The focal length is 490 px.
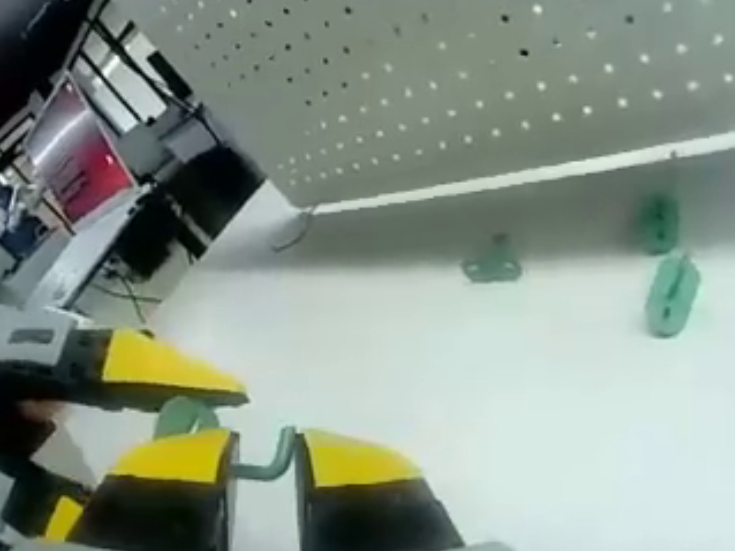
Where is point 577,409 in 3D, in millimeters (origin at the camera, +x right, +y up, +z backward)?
(106, -68, -220)

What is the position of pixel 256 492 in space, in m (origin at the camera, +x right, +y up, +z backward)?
(-0.066, -0.147, -0.299)

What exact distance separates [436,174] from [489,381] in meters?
0.205

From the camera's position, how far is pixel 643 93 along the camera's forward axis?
0.257m

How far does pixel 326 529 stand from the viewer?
0.247 feet

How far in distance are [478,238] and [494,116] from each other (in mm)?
89

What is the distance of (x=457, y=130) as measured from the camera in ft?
1.181

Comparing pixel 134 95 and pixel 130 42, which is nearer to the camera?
pixel 130 42

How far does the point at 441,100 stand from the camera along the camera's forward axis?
0.343 m

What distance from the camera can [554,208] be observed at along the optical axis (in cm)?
32.8

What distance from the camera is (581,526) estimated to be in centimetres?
17.7

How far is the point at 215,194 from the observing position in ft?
8.861

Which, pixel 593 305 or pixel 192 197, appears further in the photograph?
pixel 192 197

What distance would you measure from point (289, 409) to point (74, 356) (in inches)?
8.57

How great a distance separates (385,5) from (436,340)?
8.83 inches

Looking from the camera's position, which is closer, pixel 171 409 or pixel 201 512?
pixel 201 512

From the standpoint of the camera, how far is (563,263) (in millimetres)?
290

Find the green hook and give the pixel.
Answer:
[266, 471]
